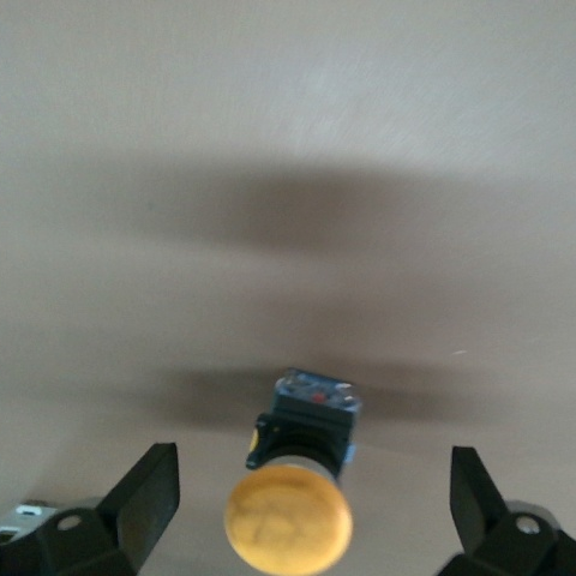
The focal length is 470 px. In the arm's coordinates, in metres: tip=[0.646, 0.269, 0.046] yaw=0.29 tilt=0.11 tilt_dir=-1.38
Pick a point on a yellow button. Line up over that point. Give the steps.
Yellow button: pixel (289, 519)
Going straight down, the gripper lands at: (319, 458)
Error right in the image ≈ -0.007 m
Error up in the image ≈ -0.002 m
Image right, in the arm's axes = (cos(yaw), sin(yaw)) = (cos(0.29), sin(0.29)) = (0.958, 0.286)
Image up, in the arm's axes = (-sin(yaw), cos(yaw)) = (-0.286, 0.958)
Move = error right × image right + error up × image up = -0.007 × (0.958, 0.286) + (-0.002) × (-0.286, 0.958) = (-0.006, -0.004) m
New position = tip + move = (0.646, 0.269) + (-0.006, -0.004) = (0.640, 0.265) m
Length of the move = √((-0.006)² + (-0.004)²) = 0.007 m
Lined up to begin with (within 0.02 m)? 0.007 < 0.02, so yes
